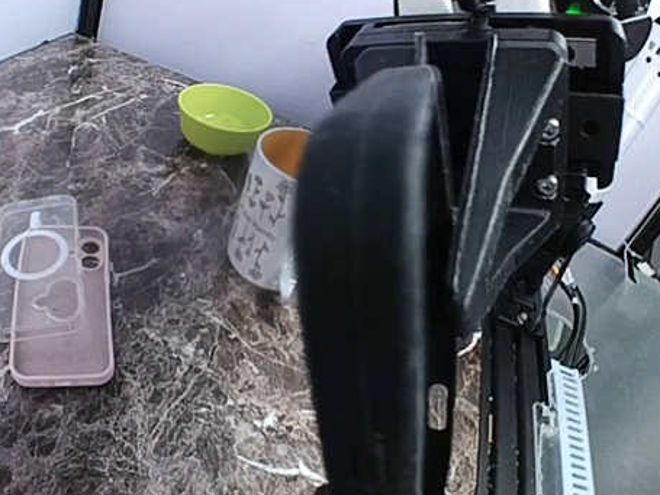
Of the spot at pixel <45, 489> and the spot at pixel <531, 222>, the one with the larger depth is the spot at pixel <45, 489>.
The distance separating the spot at pixel <45, 489> and the spot at pixel <139, 144> is roughly 15 in.
The spot at pixel <32, 311> and the spot at pixel <566, 26> are 14 in apart.
